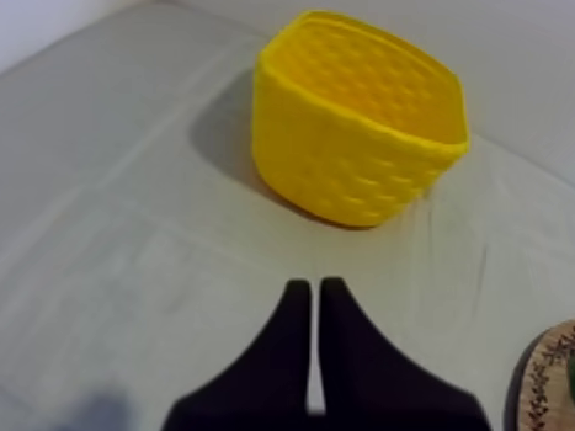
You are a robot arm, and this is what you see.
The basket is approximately 17 cm in width.
